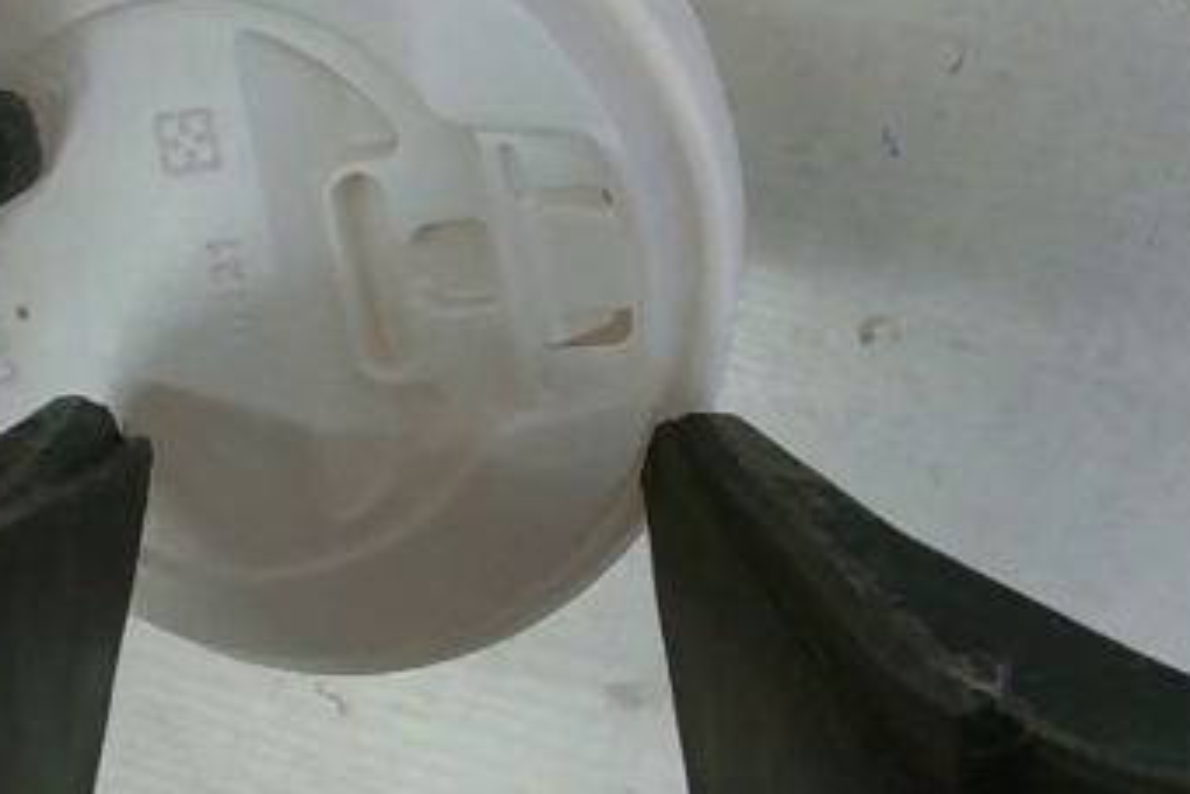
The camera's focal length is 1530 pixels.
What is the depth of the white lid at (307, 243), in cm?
15.1
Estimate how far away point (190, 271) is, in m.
0.149
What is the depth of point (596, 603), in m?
0.276
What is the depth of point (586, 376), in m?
0.141
